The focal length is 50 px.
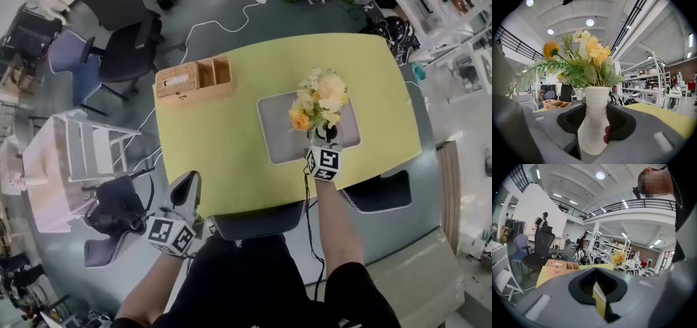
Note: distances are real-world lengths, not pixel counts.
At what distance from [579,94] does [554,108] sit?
2.832m

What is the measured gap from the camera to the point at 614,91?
18.585ft

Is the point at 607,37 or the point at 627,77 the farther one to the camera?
the point at 607,37

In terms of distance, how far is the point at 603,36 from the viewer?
13.792 feet

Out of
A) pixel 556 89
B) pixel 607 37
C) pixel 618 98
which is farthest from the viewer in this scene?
pixel 607 37

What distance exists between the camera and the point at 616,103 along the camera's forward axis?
4.832ft

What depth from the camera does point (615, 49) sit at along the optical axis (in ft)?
9.284

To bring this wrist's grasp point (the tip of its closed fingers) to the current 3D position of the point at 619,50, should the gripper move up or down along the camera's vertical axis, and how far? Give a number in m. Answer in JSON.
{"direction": "up", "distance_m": 1.596}

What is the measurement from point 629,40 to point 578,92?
3.668 meters

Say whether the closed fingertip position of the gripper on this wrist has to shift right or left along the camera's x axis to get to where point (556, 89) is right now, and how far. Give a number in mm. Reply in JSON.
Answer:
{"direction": "left", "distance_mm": 2713}

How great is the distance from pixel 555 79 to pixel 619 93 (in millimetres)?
4438

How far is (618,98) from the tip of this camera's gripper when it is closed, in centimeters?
200.6

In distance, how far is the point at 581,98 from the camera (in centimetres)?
299.1

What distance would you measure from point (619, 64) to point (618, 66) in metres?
0.130

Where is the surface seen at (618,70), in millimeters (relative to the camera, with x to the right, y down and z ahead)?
(1342, -614, 2606)

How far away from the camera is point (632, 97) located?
1.591m

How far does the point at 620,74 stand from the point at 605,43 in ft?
13.232

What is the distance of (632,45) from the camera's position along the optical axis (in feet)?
4.336

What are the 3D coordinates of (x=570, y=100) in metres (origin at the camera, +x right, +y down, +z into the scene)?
(-0.680, 0.529, 1.180)

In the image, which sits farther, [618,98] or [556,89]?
[556,89]

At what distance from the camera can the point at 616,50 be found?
2.262m

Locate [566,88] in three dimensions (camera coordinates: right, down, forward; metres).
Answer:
(-0.821, 0.231, 1.284)

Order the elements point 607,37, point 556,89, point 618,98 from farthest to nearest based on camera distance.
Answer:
point 607,37 > point 556,89 > point 618,98

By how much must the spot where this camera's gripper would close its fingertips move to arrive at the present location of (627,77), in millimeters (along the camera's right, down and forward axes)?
(1435, -201, 1858)

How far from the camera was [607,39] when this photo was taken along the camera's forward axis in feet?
12.189

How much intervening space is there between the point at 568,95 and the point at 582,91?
6.365 feet
